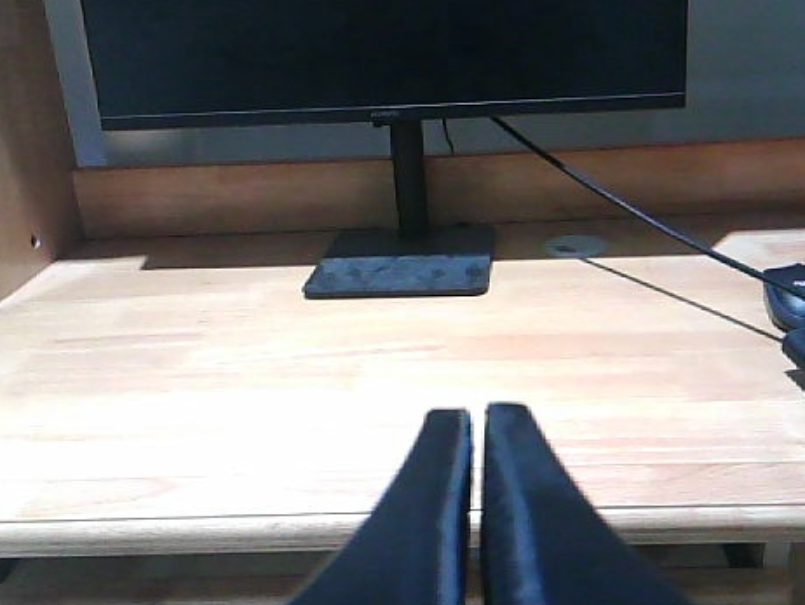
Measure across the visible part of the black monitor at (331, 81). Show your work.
Real span ≈ 52.5 cm
Endpoints: (94, 81), (685, 81)
Apparent span = 685 - 94 = 591 px
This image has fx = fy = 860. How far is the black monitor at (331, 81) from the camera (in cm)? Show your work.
Distance from the camera = focal length * real span / apparent span = 860 * 52.5 / 591 = 76.4 cm
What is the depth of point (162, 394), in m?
0.641
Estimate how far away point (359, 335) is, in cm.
71.5
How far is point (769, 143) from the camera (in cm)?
93.5
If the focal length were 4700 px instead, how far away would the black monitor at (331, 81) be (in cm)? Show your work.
Distance from the camera = focal length * real span / apparent span = 4700 * 52.5 / 591 = 417.5 cm
